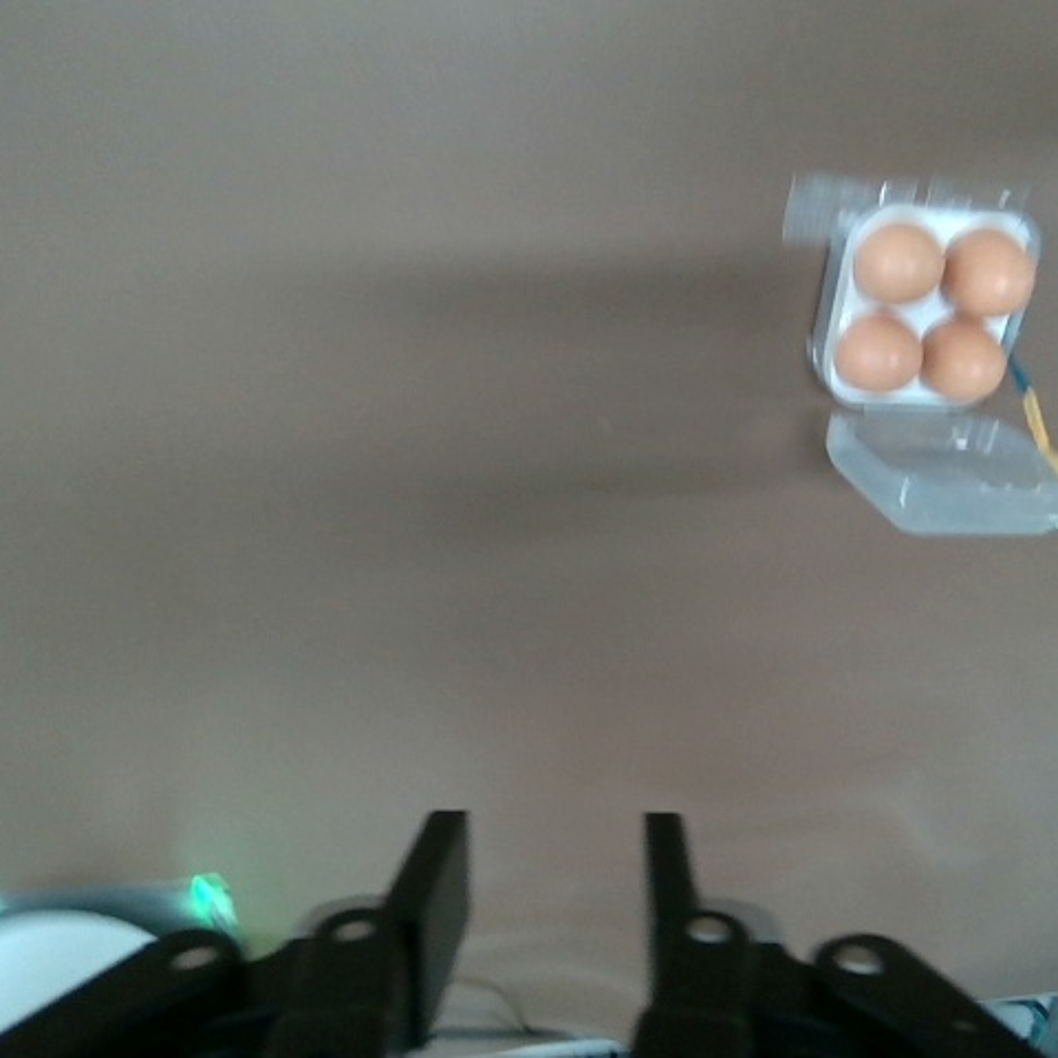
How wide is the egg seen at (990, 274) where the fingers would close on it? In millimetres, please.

44 mm

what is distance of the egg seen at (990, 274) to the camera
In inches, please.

16.9 in

